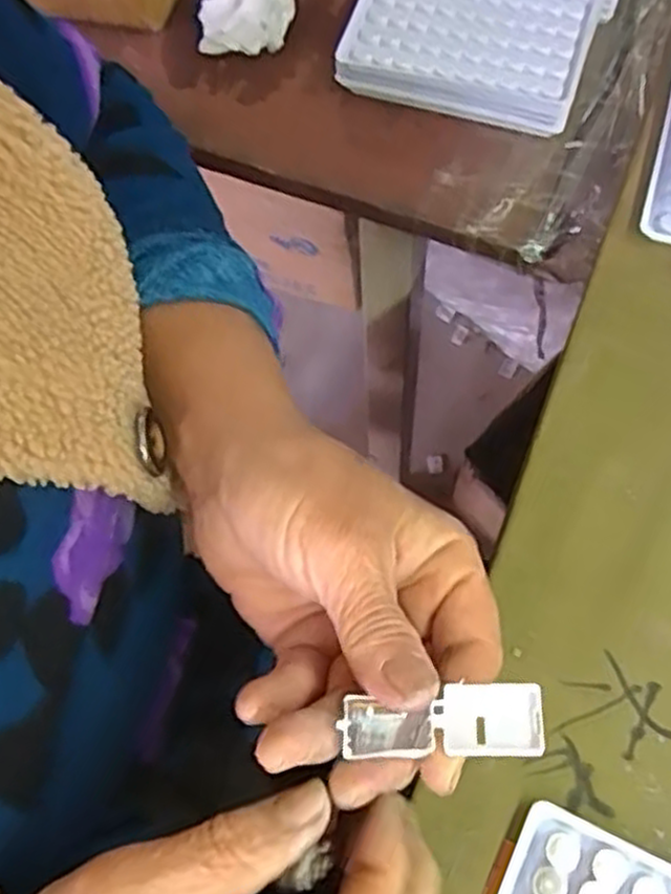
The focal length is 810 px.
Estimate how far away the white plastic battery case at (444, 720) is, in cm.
22.2
